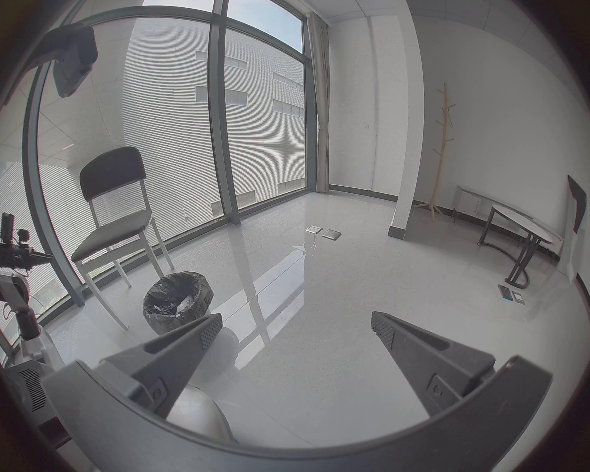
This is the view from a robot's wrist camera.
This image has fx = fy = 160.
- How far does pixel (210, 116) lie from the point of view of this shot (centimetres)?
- Looks like 107.6 cm.
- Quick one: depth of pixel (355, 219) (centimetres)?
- I'd estimate 154.2 cm.
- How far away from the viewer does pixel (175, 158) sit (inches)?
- 39.5 in or so.
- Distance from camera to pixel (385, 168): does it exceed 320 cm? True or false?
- False.
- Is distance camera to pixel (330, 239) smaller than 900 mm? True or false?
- False.
